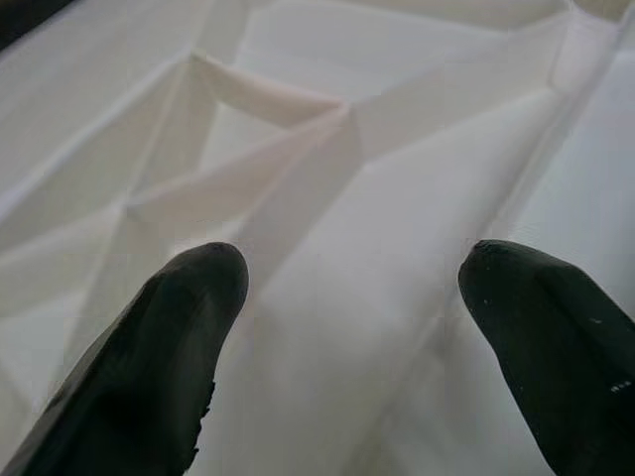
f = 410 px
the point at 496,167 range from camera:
147 millimeters.
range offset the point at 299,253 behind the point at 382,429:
41 millimeters.
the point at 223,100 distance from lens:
213 millimeters.
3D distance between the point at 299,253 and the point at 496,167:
79 millimeters.
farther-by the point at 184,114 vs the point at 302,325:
76 millimeters.
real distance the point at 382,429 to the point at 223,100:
174 millimeters.
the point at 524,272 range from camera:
76 millimeters.
